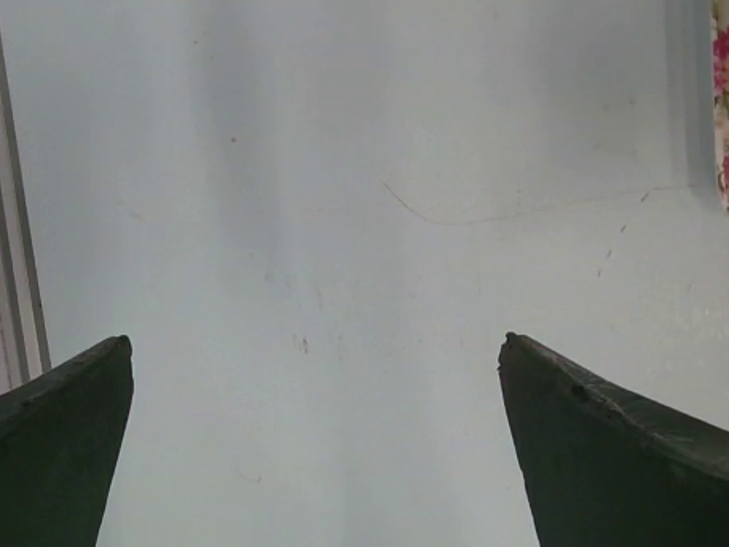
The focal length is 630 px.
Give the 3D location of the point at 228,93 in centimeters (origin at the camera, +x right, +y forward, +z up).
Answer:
(-8.0, 36.1, 10.6)

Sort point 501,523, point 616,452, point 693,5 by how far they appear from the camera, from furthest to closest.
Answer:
point 501,523
point 693,5
point 616,452

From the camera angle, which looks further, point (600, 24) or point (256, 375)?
point (256, 375)

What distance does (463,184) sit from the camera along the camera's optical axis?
352 mm

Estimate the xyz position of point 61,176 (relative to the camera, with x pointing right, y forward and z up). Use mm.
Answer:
(-191, 379, 61)

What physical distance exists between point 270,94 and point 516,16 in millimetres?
141

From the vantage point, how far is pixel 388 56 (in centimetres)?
34.8

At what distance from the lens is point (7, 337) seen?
39.8cm

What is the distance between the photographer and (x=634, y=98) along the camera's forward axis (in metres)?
0.34

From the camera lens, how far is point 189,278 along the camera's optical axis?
1.237ft

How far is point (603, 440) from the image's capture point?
0.10 metres

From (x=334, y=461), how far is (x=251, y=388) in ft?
0.22

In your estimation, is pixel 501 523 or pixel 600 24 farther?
pixel 501 523

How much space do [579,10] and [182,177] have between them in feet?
0.79

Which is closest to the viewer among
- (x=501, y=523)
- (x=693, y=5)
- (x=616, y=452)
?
(x=616, y=452)

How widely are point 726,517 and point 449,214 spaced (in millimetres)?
292

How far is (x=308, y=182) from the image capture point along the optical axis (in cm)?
36.2

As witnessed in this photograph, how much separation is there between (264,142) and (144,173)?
78 mm

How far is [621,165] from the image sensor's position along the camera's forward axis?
34.1 cm

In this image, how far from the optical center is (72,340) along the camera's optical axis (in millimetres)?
391

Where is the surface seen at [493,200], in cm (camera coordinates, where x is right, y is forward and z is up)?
(7.1, 35.1, 4.1)

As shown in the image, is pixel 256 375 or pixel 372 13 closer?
pixel 372 13

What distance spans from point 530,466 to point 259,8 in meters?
0.31
